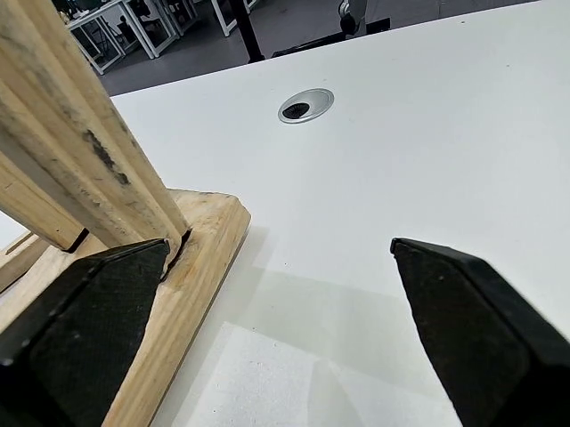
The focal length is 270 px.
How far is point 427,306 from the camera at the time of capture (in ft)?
0.253

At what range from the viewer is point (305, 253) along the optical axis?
0.179 m

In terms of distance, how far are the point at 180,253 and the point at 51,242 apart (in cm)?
10.9

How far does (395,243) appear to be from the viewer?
0.314 ft

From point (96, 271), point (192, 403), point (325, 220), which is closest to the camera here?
point (96, 271)

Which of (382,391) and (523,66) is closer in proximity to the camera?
(382,391)

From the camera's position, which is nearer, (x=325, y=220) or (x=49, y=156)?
(x=49, y=156)

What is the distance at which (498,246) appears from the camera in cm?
14.2

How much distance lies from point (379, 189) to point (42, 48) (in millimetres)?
183

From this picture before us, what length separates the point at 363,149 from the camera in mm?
218

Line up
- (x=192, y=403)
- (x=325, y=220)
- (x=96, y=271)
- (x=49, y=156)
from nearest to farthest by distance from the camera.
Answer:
(x=96, y=271)
(x=49, y=156)
(x=192, y=403)
(x=325, y=220)

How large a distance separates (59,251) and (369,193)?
0.239 meters

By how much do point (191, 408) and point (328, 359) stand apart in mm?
78

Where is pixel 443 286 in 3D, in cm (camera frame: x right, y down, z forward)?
(4.1, 1.4, 6.9)

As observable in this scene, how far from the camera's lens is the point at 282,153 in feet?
0.823

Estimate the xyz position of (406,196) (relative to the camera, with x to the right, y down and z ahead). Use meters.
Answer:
(0.082, -0.023, 0.179)

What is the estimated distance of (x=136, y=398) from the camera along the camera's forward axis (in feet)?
0.438

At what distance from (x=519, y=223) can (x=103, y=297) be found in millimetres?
189

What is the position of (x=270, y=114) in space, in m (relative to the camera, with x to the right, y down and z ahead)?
(-0.013, -0.129, 0.300)

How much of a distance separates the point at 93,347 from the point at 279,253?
13.0cm

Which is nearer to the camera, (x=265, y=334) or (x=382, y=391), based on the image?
(x=382, y=391)

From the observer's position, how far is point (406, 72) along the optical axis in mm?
258

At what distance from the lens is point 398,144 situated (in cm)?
20.8
